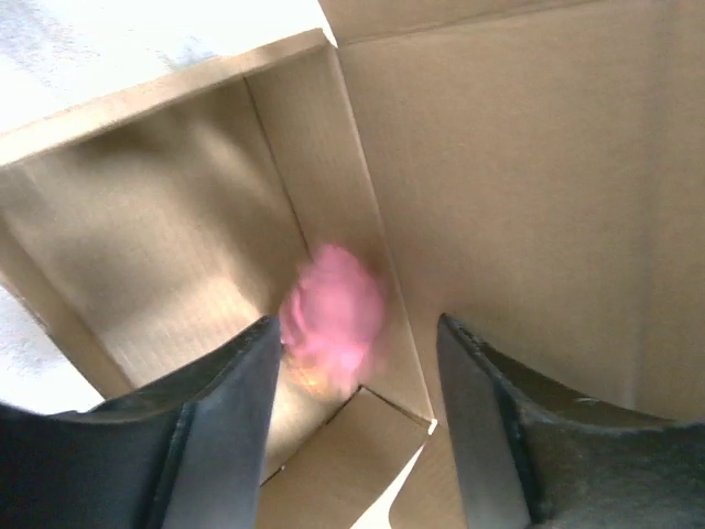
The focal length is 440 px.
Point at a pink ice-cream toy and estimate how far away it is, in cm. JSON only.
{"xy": [332, 314], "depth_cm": 15.7}
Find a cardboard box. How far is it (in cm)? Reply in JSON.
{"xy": [502, 151], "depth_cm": 9.7}
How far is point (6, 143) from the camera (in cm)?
8.1
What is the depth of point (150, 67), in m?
0.14
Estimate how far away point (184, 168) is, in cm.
15.2
